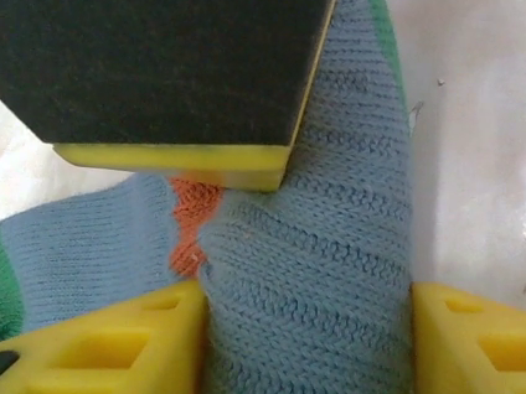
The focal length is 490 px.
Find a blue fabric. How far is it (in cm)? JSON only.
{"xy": [305, 278], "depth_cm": 8.1}
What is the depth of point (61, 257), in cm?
13.9
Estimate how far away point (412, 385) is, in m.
0.088
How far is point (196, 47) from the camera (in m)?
0.052
